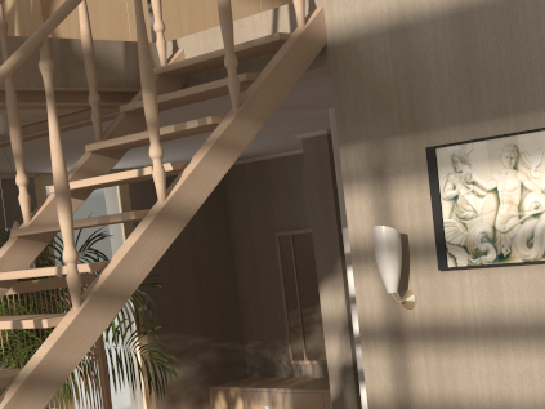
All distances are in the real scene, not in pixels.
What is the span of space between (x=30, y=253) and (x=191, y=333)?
5.24 m

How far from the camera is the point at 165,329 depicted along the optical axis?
32.3 ft

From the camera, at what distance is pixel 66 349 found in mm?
3859

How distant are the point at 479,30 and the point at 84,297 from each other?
1.76 meters

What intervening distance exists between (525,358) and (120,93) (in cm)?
237

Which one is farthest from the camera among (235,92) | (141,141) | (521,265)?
(141,141)

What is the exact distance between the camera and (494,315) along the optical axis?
14.2 ft

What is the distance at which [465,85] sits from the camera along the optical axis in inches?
172

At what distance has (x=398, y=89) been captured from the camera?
4.62 m

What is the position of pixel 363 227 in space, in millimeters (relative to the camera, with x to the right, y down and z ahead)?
(385, 98, 4800)

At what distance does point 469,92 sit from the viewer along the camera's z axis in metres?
4.37

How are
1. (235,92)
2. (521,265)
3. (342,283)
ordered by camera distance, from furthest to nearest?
(342,283) → (235,92) → (521,265)

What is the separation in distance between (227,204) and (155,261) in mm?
6311

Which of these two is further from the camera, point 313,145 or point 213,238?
point 213,238

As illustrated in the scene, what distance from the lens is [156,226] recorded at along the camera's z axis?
4173 millimetres

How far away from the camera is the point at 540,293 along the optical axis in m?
4.18

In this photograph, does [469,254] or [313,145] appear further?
[313,145]

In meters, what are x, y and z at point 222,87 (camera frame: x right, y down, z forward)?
(-0.20, -0.48, 4.77)

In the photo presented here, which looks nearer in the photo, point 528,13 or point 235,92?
point 528,13

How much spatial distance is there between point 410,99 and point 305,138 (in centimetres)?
362

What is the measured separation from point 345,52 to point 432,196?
748 millimetres

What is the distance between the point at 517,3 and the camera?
4193mm

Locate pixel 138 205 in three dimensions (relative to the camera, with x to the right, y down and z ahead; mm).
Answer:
(-1130, 18, 9779)
